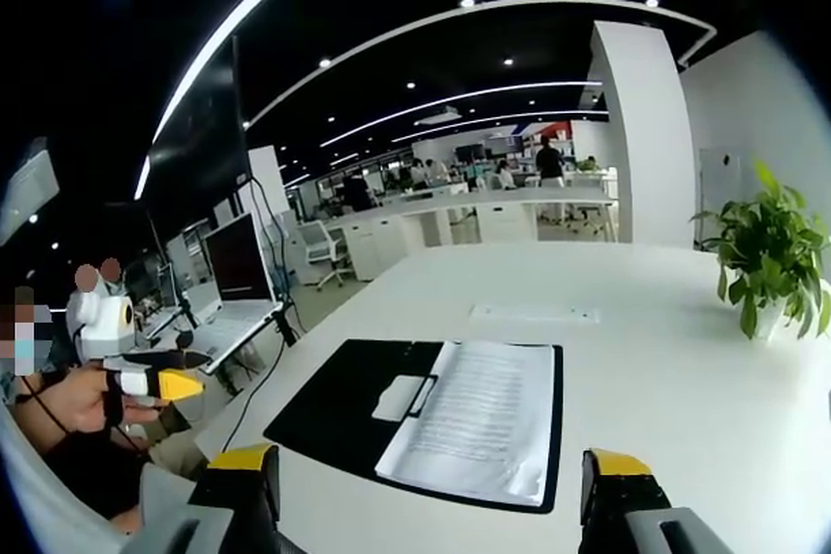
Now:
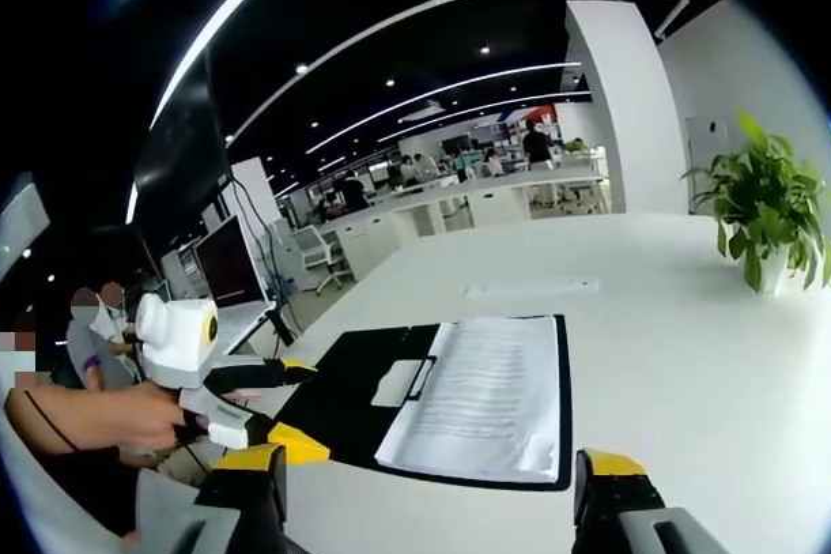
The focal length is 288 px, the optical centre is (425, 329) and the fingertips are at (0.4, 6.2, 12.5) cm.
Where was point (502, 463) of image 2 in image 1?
[494, 485]
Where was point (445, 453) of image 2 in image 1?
[441, 471]
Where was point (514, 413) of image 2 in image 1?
[508, 438]
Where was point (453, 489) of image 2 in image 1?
[447, 505]
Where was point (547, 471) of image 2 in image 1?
[533, 496]
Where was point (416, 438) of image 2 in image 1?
[415, 455]
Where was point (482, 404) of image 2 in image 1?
[478, 428]
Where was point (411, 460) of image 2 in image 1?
[409, 475]
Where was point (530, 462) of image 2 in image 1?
[519, 486]
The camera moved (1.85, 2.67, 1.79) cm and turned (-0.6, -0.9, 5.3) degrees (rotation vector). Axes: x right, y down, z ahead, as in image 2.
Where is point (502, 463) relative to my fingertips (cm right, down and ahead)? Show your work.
In image 1: (494, 485)
Lens distortion: too large to triangulate
Depth by eye ≈ 26.8 cm
Right of the camera ≈ 8.0 cm
Down from the camera ≈ 13.9 cm
From the fingertips = (right, down, depth) - fingertips = (8.0, 13.9, 26.8) - (0.4, 6.2, 12.5) = (7.6, 7.7, 14.3) cm
Is that point where the fingertips would close? no
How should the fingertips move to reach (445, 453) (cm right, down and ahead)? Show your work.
In image 1: (441, 471)
Lens distortion: too large to triangulate
Depth by eye ≈ 30.3 cm
Right of the camera ≈ 2.3 cm
Down from the camera ≈ 14.1 cm
From the fingertips = (right, down, depth) - fingertips = (2.3, 14.1, 30.3) - (0.4, 6.2, 12.5) = (1.9, 7.9, 17.8) cm
Is that point where the fingertips would close? no
